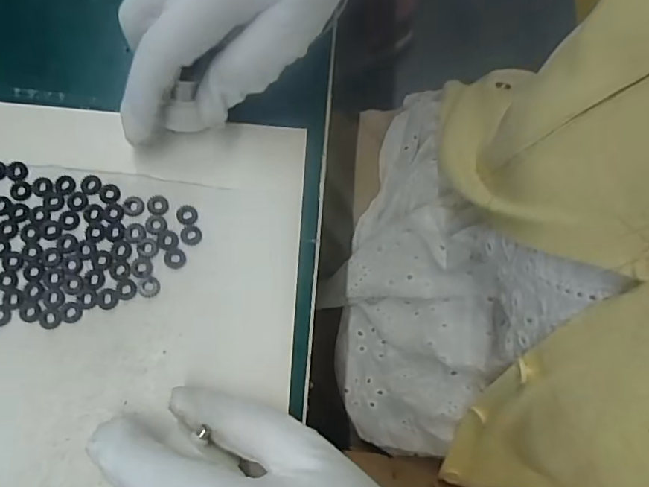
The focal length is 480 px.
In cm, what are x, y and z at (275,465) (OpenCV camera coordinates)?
(-2.1, 9.2, 18.9)

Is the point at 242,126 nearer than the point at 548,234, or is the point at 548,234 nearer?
the point at 548,234

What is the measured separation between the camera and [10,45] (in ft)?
0.874

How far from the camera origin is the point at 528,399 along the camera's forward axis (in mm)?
251

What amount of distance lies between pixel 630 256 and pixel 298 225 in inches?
5.52

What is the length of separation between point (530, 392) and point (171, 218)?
0.199 m

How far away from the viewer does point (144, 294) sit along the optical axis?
8.89 inches

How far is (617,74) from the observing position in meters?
0.220

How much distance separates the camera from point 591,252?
0.222m

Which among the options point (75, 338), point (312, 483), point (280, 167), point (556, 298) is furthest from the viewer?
point (280, 167)

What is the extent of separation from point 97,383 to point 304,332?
102 millimetres

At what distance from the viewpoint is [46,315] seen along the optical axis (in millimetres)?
216

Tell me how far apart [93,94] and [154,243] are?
9.6 centimetres

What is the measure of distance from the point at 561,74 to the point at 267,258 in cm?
15.9

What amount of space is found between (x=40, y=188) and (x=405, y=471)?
31.8 cm

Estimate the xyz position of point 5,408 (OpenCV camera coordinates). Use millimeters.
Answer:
(-149, 77, 200)

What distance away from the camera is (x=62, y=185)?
23.9cm

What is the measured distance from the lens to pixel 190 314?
22.8 centimetres

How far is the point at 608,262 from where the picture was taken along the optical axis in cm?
21.4

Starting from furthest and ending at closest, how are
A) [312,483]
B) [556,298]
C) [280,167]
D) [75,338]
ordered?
[280,167] → [556,298] → [75,338] → [312,483]

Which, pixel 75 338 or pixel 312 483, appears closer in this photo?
pixel 312 483

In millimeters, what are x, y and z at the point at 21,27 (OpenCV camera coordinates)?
(-175, -123, 271)

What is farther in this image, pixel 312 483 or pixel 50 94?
pixel 50 94
